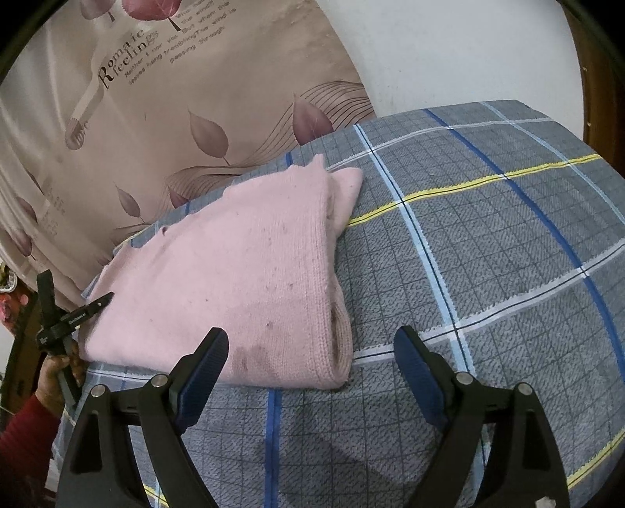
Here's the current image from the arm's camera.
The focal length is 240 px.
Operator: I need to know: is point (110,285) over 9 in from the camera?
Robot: yes
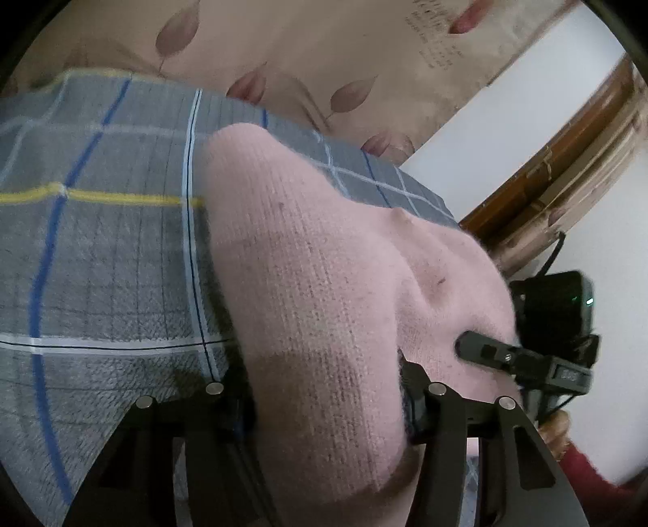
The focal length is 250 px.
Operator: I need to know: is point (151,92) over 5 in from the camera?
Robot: yes
